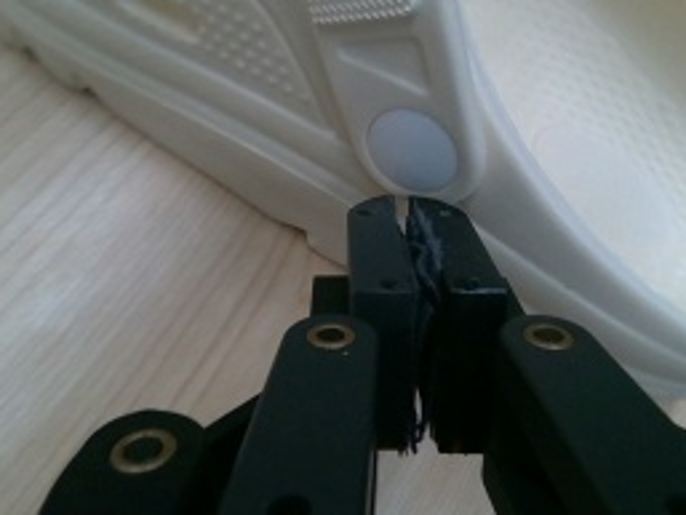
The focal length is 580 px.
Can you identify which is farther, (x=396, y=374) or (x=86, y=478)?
(x=396, y=374)

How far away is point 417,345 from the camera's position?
0.08 m

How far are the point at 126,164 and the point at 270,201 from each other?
3.5 cm

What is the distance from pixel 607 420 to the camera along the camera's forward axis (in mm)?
59

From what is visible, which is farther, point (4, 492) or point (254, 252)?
point (254, 252)

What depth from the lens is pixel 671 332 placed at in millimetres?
104

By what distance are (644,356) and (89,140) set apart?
129 mm

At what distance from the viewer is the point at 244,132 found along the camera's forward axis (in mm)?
127

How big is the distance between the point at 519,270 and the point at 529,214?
1.5 cm

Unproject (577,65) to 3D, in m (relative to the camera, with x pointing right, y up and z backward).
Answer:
(0.070, 0.057, -0.169)

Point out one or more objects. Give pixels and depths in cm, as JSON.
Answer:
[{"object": "clog", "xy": [604, 118], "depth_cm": 17.0}]

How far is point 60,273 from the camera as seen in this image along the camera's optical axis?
0.13 metres

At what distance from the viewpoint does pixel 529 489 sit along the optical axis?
0.07 metres

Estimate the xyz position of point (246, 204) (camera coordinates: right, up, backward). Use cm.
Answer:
(-2.3, 1.3, -14.1)

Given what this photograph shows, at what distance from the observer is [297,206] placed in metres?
0.14

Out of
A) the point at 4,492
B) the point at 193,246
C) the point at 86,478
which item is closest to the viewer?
the point at 86,478

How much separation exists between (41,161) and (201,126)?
0.04 metres

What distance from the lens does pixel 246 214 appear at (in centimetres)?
14.1
